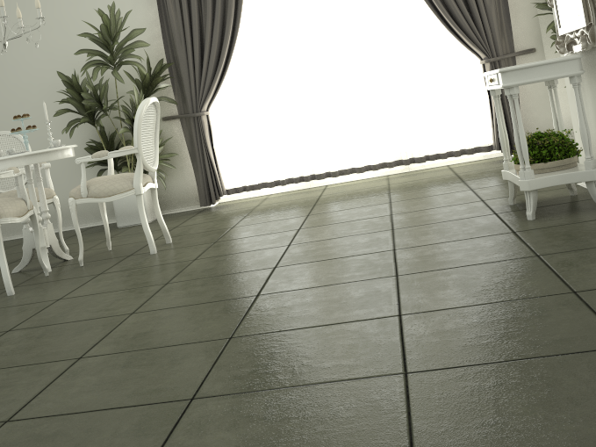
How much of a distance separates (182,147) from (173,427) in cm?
582

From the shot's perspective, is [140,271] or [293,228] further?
[293,228]

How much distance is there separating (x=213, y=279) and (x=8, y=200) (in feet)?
5.46

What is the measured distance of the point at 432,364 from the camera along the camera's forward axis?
7.39 ft

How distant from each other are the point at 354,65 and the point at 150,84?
1966 mm

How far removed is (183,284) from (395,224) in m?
1.42

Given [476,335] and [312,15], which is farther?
[312,15]

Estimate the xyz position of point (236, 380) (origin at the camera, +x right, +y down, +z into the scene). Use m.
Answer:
(-0.19, 0.47, 2.40)

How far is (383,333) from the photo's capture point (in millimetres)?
2622

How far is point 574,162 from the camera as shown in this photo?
4.26 m

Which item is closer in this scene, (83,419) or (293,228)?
(83,419)

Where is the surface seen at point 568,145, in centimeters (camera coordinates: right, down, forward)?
(146, -43, 428)

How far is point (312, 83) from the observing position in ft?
24.5

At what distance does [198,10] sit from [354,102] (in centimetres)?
174

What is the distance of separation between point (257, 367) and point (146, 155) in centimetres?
311

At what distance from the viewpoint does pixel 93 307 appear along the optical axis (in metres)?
3.83

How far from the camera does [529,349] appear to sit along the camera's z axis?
2.25 m

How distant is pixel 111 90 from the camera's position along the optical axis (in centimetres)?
771

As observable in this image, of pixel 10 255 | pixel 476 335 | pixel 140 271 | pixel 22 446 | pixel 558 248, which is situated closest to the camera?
pixel 22 446

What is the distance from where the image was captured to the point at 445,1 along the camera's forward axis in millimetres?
6987

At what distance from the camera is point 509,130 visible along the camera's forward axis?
7104 mm

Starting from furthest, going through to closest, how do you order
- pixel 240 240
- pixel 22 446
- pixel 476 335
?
pixel 240 240
pixel 476 335
pixel 22 446

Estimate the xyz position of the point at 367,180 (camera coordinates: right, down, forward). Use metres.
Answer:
(0.68, -0.42, 7.66)
